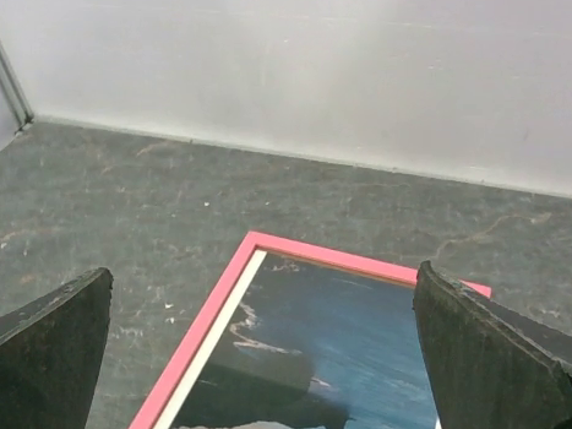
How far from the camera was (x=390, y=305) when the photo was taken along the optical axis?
68.1cm

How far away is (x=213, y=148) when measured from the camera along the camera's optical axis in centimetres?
96.0

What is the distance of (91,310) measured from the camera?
0.424 feet

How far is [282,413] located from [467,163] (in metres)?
0.499

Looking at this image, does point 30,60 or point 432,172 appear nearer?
point 432,172

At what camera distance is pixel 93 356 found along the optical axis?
0.431 feet

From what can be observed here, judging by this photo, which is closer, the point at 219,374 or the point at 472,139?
the point at 219,374

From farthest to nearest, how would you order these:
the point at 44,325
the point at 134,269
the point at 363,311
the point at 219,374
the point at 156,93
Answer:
the point at 156,93 > the point at 134,269 > the point at 363,311 > the point at 219,374 > the point at 44,325

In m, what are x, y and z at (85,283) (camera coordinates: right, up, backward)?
(-0.049, -0.017, -0.127)

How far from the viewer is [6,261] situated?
2.585 feet

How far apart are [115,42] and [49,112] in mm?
278

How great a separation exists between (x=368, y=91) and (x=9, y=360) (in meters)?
0.789

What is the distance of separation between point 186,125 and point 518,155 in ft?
1.888

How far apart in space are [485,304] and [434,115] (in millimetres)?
748

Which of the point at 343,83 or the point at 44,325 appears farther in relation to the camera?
the point at 343,83

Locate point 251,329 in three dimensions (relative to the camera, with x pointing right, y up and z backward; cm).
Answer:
(-4.3, -14.5, -66.7)

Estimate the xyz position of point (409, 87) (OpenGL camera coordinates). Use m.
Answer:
(0.185, 0.190, -0.801)

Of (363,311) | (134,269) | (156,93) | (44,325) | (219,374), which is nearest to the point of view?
(44,325)

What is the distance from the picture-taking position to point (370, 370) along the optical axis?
61.5 cm

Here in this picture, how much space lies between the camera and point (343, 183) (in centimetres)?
86.2

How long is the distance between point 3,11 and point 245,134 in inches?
19.99

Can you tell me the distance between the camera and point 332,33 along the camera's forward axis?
786mm

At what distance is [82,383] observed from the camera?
123mm
